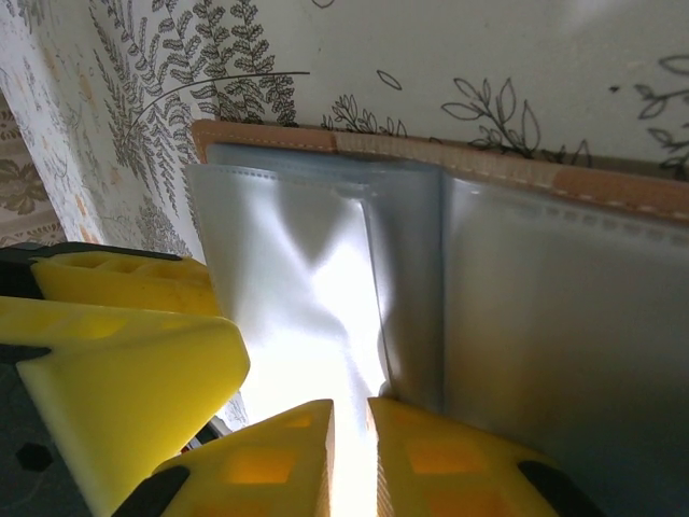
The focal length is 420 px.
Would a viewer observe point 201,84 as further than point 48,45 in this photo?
No

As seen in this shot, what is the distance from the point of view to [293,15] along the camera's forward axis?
0.081m

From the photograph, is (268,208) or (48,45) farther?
(48,45)

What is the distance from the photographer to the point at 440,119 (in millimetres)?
66

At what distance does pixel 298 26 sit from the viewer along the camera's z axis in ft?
0.265

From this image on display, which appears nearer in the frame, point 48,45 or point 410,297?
point 410,297

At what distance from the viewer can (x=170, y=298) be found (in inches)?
4.68

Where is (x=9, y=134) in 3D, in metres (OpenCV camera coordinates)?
(-0.402, -0.147, 0.493)

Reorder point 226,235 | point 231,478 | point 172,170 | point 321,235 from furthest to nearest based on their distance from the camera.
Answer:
point 172,170 > point 226,235 > point 321,235 > point 231,478

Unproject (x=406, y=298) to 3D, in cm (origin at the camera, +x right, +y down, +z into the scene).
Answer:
(1.1, 0.8, 7.8)

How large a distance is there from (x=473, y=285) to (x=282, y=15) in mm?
64

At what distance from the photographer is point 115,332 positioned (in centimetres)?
8.4

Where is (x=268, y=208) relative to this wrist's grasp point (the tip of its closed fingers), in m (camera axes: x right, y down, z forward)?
(-0.019, -0.047, 0.003)

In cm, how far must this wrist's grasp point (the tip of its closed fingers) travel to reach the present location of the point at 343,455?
3.1

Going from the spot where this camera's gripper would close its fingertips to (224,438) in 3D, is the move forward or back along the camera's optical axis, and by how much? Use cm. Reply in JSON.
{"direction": "back", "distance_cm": 2.1}

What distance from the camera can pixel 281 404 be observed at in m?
0.135

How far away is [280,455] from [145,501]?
0.021m

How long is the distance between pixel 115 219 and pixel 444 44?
25.8 cm

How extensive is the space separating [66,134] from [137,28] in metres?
0.184

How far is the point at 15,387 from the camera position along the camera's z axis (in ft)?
0.226

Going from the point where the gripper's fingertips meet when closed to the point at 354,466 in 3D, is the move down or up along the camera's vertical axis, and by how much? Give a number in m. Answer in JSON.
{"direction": "down", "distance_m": 0.022}

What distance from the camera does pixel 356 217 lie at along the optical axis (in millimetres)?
76

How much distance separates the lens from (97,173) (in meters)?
0.253

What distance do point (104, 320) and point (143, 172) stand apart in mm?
117

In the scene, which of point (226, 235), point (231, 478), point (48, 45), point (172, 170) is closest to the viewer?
point (231, 478)

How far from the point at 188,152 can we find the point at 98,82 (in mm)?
83

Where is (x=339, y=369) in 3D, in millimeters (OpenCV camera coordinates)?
(-2, 27, 101)
